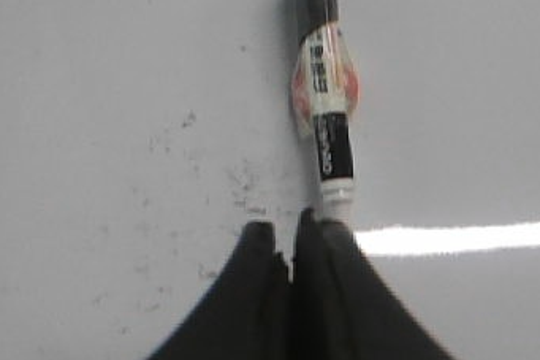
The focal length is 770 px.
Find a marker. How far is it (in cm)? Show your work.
Location: (323, 83)
Opposite edges: (292, 79), (357, 76)
Size in the image = √((357 - 292)² + (79 - 76)²) = 65 px
True size ≈ 2.9 cm
Depth = focal length × true size / size in the image = 770 × 2.9 / 65 = 34.4 cm
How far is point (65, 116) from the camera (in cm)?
35.0
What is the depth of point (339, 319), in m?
0.086
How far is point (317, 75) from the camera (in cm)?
32.6
